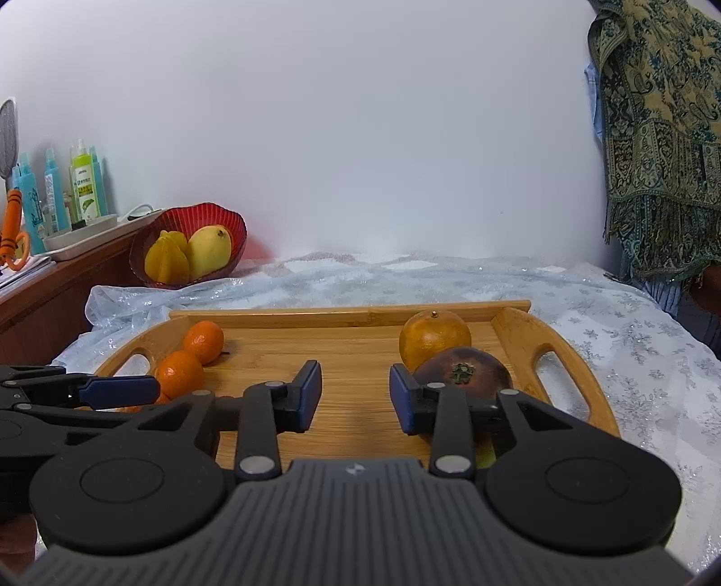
> Where along the depth axis is pixel 559,203, counting from the camera? A rough figure will do.
About 56 cm.
> Tell me how far into the scene pixel 524,255 sits, measured from the camera. A rough figure will do.
Close to 61 cm.
> Not the pixel distance, the real one: how far is pixel 559,203 from pixel 349,136? A rough figure will do.
About 42 cm, straight-line.
